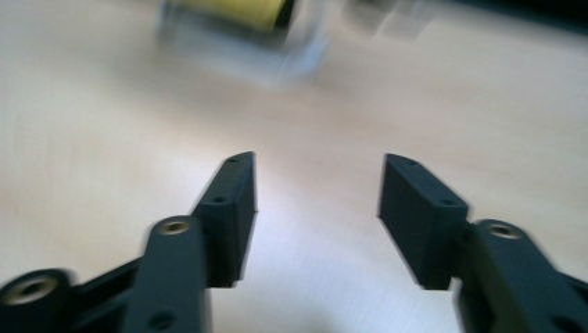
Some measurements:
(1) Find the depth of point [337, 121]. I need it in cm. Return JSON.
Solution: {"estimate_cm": 23.8}
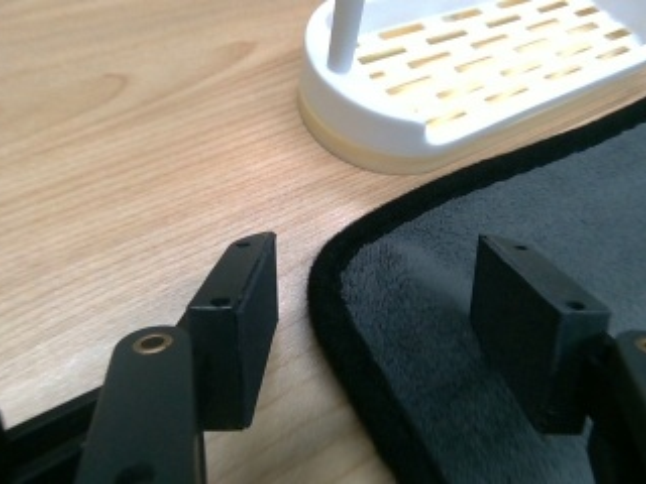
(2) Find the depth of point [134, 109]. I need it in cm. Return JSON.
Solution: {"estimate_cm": 15.2}
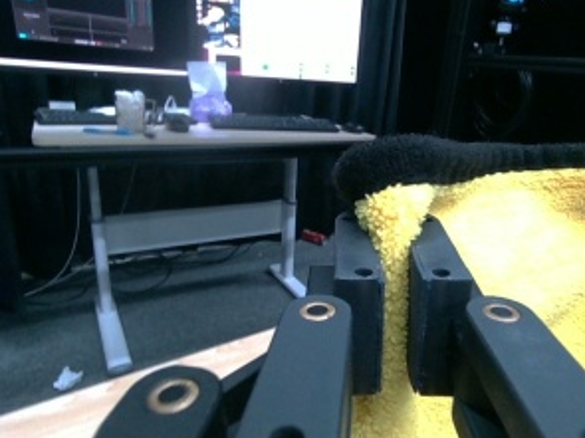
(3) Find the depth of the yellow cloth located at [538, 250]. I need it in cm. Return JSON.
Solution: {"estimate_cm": 14.8}
